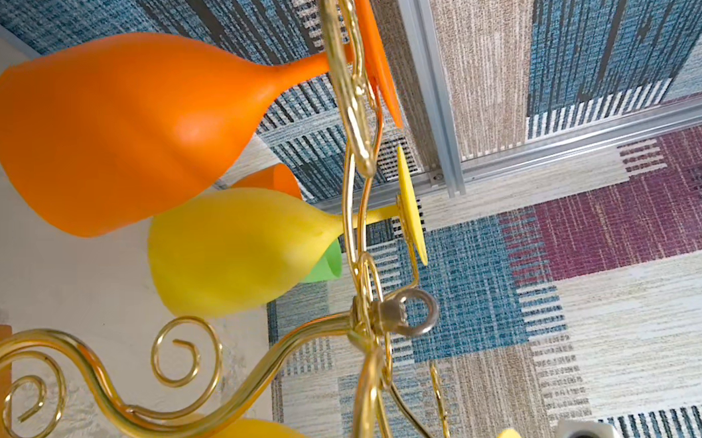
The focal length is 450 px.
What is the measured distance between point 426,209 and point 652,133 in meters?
0.40

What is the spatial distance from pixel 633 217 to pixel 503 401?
13.79 inches

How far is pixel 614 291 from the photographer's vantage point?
678 millimetres

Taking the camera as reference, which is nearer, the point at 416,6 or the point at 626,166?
the point at 416,6

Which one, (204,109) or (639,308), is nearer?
(204,109)

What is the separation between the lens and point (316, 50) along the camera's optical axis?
21.71 inches

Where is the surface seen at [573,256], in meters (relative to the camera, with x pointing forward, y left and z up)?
(0.716, -0.368, -0.060)

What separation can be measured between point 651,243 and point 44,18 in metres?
0.84

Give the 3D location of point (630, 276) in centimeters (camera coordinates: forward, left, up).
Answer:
(67.7, -44.1, -8.6)

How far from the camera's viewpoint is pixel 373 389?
102 mm

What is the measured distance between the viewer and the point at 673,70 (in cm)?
63.8

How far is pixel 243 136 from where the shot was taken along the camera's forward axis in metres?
0.24

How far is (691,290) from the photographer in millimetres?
642

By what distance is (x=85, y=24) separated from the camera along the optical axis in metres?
0.48

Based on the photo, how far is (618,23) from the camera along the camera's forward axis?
1.791 feet

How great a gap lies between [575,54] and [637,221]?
0.29 meters

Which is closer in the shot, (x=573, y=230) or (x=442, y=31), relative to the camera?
(x=442, y=31)
